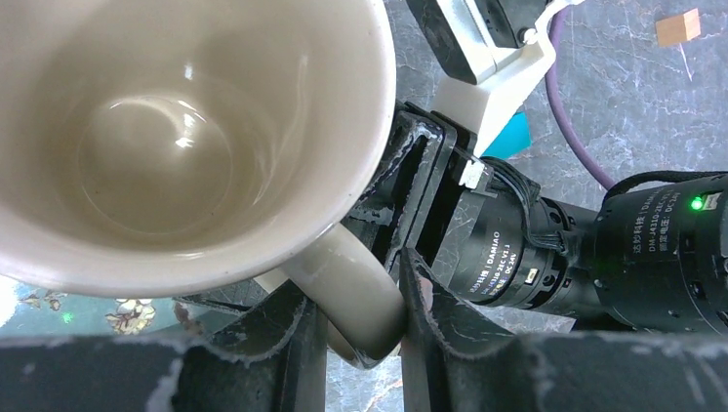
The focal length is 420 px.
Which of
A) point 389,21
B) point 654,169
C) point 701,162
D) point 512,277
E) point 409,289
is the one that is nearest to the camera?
point 409,289

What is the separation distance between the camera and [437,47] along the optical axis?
175 mm

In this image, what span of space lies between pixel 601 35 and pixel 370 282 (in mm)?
363

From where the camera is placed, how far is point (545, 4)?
0.455 ft

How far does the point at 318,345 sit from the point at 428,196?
3.00 inches

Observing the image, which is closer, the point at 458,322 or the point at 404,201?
the point at 458,322

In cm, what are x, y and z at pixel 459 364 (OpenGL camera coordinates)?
(1.0, -1.7, -4.5)

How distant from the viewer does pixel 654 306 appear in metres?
0.146

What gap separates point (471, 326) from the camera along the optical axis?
0.081m

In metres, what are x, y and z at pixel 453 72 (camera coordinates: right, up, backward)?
(0.038, 0.056, -0.176)

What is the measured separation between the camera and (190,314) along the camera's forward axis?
213mm

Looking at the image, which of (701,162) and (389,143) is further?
(701,162)

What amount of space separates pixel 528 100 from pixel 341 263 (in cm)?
27.0

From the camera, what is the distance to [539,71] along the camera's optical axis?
15.1 cm

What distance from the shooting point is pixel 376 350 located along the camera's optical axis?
0.108 meters

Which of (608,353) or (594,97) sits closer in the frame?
(608,353)

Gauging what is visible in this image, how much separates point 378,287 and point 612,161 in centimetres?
35.5

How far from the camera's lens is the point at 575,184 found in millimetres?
354

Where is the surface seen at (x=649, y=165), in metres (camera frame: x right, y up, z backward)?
(0.281, 0.040, -0.407)

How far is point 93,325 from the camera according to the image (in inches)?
7.61

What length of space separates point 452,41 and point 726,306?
4.85 inches

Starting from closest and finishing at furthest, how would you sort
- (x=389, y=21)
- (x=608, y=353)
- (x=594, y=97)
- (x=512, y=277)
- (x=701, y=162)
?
1. (x=608, y=353)
2. (x=512, y=277)
3. (x=389, y=21)
4. (x=594, y=97)
5. (x=701, y=162)

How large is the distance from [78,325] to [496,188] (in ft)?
0.636
